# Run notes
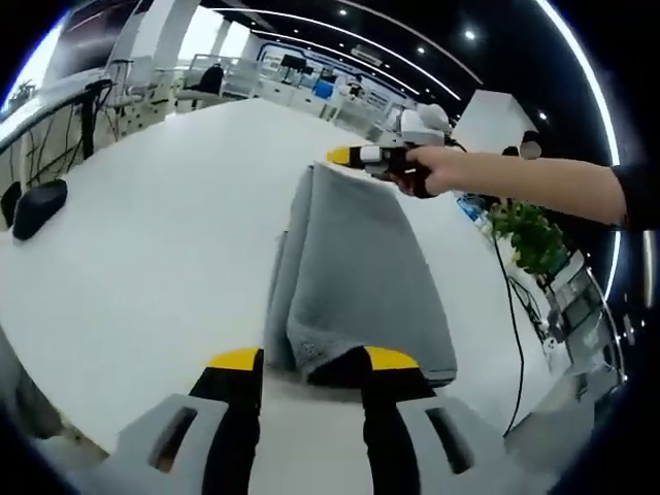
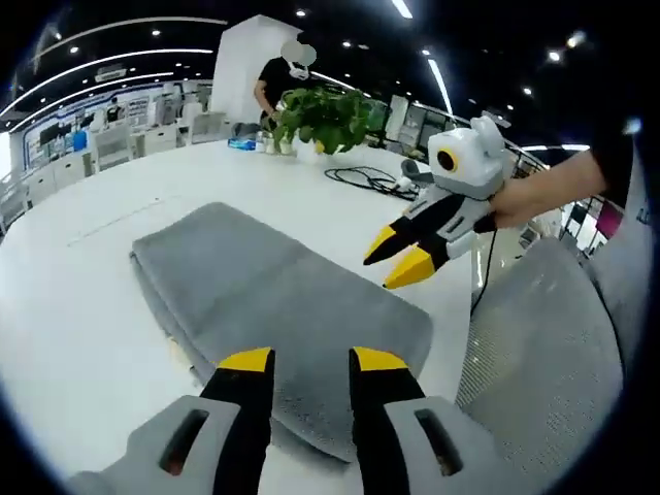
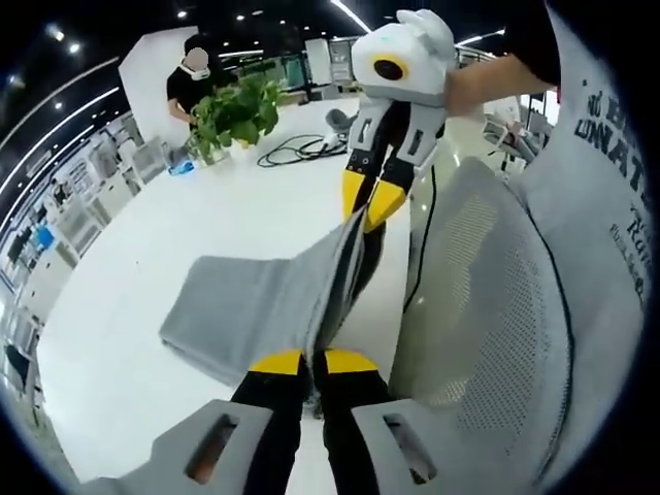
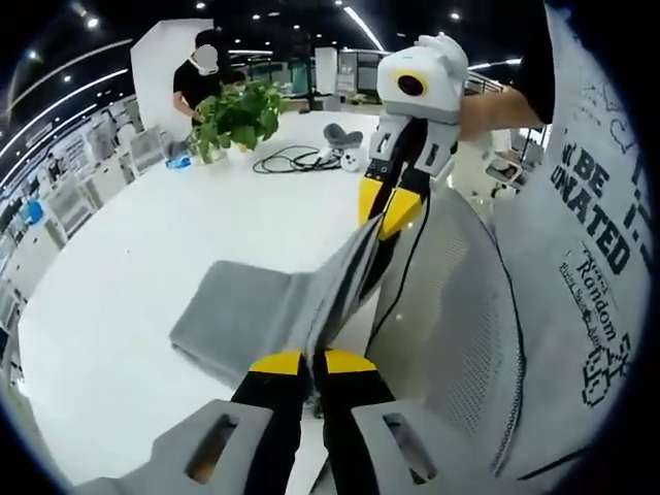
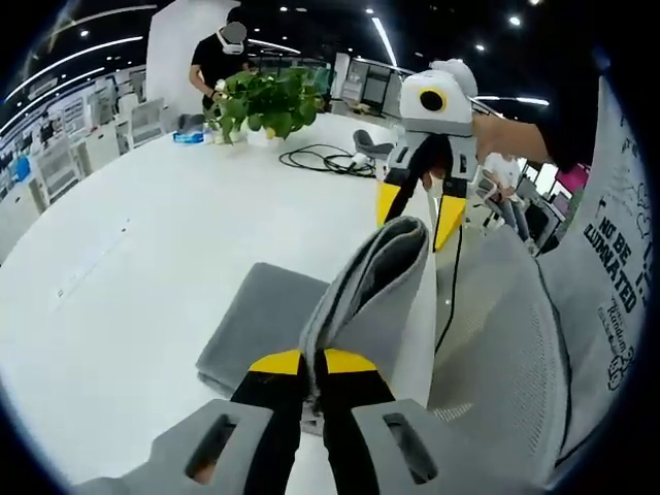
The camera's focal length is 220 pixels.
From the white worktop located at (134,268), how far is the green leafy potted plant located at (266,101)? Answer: 55.3 cm
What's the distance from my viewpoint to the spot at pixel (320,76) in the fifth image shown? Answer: 135.2 cm
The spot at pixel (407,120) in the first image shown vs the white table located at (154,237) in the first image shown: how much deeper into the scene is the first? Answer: 10.3 cm
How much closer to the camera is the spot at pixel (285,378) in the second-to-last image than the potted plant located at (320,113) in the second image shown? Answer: 50.5 cm
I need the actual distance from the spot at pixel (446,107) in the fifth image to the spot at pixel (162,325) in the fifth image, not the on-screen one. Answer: 41.1 cm
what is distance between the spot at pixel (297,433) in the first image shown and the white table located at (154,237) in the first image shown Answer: 20.0 cm
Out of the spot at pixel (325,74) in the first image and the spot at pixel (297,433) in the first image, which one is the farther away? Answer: the spot at pixel (325,74) in the first image
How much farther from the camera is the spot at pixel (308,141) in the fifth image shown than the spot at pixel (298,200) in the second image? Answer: 35.4 cm
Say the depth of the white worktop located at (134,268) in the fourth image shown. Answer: 36.6 cm
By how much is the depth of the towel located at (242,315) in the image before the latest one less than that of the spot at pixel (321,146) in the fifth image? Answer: 45.7 cm
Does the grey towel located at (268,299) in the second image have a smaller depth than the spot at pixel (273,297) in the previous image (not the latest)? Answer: yes
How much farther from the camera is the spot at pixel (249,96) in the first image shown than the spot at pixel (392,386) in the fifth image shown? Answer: 188.1 cm
